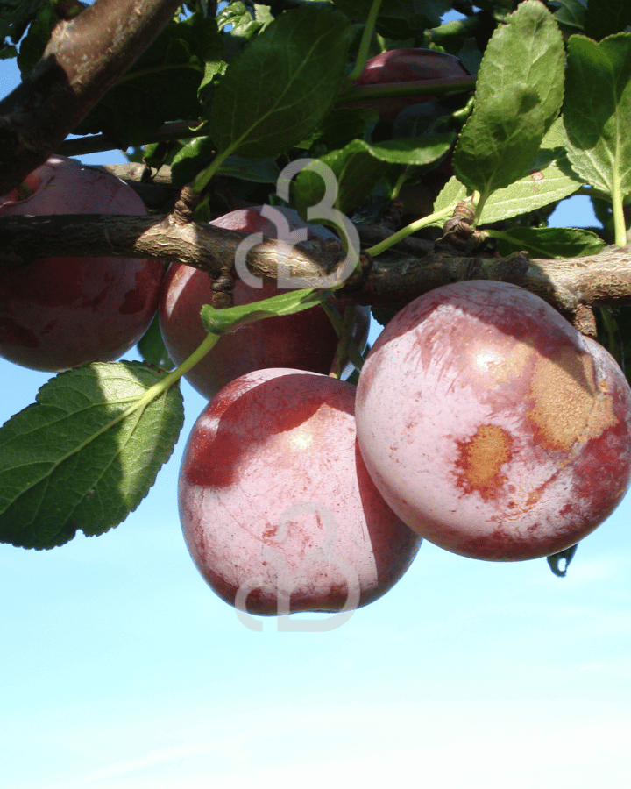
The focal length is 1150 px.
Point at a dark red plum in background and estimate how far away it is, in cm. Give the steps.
Pixel: (249, 339)
Edge pixels: (159, 315), (368, 323)
Span in pixels = √((368 - 159)² + (323 - 315)²) = 209 px
Physical span ≈ 4.6 cm
Depth = focal length × physical span / span in pixels = 1150 × 4.6 / 209 = 25.3 cm
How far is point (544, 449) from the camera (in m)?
0.194
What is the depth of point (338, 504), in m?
0.219
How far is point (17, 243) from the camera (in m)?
0.233
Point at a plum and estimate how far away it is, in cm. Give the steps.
Pixel: (287, 500)
Edge pixels: (233, 380), (340, 610)
Span in pixels = √((340 - 233)² + (610 - 380)²) = 254 px
Physical span ≈ 4.9 cm
Depth = focal length × physical span / span in pixels = 1150 × 4.9 / 254 = 22.2 cm
